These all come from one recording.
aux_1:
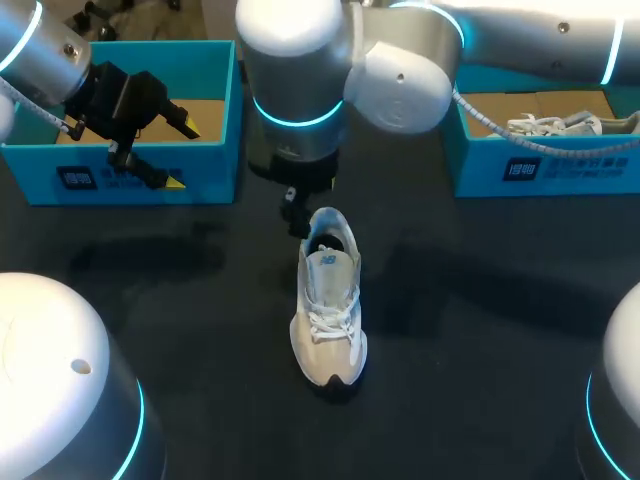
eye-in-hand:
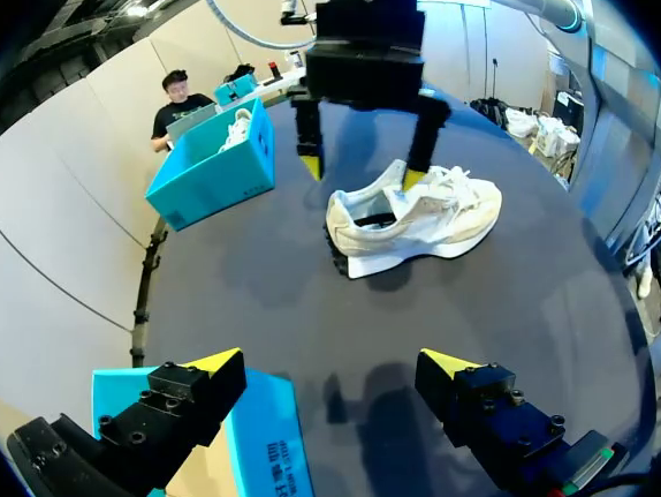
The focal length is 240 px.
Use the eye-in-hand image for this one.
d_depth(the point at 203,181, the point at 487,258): 15.7cm
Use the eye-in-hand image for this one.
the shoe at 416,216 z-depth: 27.8cm
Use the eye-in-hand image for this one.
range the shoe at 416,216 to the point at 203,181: 44.6cm
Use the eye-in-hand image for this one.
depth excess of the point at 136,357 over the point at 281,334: 90.1cm
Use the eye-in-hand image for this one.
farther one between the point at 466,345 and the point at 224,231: the point at 224,231
